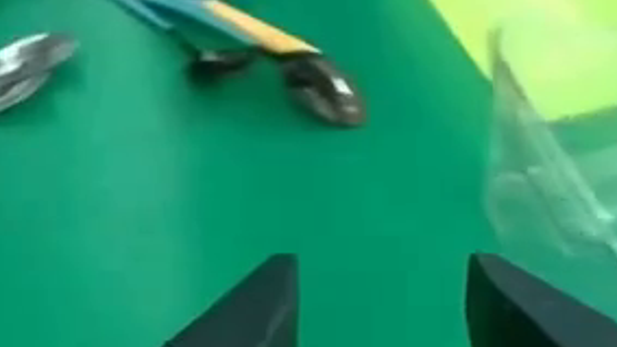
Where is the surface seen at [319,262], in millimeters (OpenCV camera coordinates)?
(6, 47, 373)

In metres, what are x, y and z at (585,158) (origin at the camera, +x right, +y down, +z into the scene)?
(0.165, -0.009, 0.416)

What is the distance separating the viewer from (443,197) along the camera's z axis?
399 mm

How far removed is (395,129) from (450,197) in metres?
0.061

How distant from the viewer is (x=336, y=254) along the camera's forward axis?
1.235 ft

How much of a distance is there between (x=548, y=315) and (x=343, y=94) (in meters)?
0.364

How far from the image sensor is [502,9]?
50.8cm

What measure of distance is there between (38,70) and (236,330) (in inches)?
16.96

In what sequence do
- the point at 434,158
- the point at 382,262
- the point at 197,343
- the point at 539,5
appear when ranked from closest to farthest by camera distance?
the point at 197,343
the point at 382,262
the point at 434,158
the point at 539,5

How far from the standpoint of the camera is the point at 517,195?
399 millimetres

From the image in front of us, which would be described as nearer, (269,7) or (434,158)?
(434,158)

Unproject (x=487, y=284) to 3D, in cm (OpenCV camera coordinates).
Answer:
(2.4, 1.5, 9.6)

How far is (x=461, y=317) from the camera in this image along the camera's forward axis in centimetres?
35.0

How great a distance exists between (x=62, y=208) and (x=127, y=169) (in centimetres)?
4.3

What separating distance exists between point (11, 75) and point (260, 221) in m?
0.197

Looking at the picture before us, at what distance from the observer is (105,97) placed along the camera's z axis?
46.3 cm

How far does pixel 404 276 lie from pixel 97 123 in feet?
0.712

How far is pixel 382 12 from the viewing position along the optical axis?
1.694 ft

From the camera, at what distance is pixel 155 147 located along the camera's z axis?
0.432 m

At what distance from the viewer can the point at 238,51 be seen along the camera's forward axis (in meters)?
0.483

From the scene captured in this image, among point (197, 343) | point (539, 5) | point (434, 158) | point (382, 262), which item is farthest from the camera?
point (539, 5)

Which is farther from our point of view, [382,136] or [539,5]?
[539,5]

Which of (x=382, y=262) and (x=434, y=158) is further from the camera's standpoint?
(x=434, y=158)
